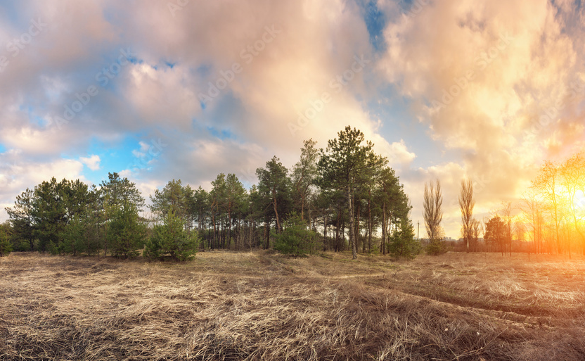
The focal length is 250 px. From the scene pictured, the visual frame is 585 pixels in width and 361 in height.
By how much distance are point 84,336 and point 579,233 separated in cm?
3895

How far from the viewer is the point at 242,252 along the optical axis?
28.0m

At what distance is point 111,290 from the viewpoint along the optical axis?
6476 mm

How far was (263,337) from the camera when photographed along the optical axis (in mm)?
3716

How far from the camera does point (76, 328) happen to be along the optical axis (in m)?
3.80

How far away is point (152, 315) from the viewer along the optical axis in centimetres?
446

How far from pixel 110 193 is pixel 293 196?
31875 millimetres

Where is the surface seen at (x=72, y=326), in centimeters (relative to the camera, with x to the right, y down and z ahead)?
(-373, 248, 388)

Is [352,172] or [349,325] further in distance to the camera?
[352,172]

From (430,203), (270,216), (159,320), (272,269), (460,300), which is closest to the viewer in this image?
(159,320)

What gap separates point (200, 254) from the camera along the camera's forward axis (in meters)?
25.0

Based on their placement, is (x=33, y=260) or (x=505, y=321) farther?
(x=33, y=260)

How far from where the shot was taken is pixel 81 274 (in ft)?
32.7

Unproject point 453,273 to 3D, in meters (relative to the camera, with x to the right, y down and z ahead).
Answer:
(8.50, 5.01, 13.48)

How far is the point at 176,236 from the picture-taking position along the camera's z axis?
17847 millimetres

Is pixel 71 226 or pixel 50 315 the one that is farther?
pixel 71 226

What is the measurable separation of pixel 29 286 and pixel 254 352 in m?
7.99

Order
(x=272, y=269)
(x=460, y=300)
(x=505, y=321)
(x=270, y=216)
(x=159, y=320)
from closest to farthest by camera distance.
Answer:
1. (x=159, y=320)
2. (x=505, y=321)
3. (x=460, y=300)
4. (x=272, y=269)
5. (x=270, y=216)

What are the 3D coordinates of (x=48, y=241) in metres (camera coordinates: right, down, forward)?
(-30.85, 7.85, 29.33)

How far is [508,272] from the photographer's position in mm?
13624

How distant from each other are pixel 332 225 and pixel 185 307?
35690 millimetres

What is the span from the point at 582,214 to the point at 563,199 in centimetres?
215

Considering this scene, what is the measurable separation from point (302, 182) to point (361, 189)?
22.5 feet
